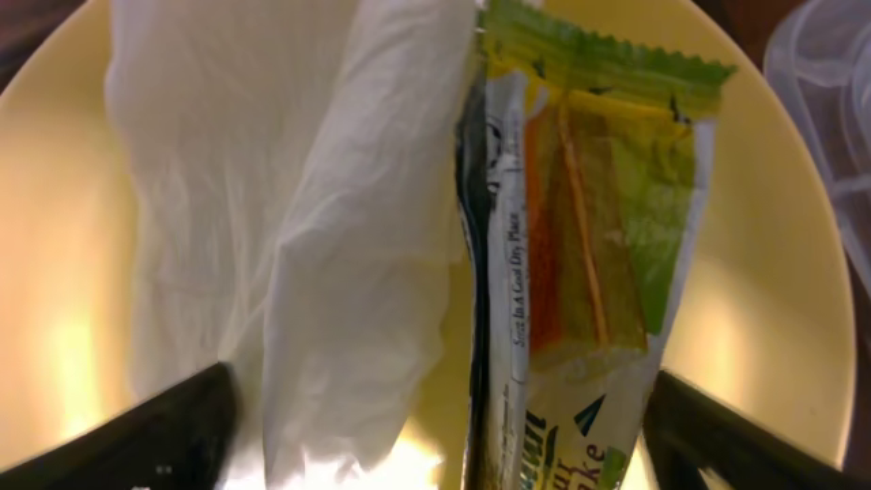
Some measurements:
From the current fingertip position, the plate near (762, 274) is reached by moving 7.8 cm right, 2.2 cm up and 1.9 cm forward.
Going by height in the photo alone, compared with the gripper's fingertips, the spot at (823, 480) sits lower.
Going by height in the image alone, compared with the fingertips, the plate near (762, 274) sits higher.
